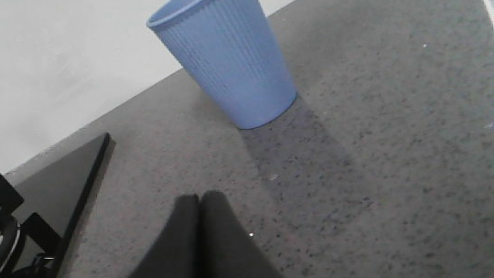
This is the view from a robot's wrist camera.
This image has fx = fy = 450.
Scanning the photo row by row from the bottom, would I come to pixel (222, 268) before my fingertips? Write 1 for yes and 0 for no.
1
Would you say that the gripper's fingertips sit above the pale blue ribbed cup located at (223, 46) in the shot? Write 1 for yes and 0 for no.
0
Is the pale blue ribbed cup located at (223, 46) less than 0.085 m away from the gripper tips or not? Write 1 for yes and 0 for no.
0
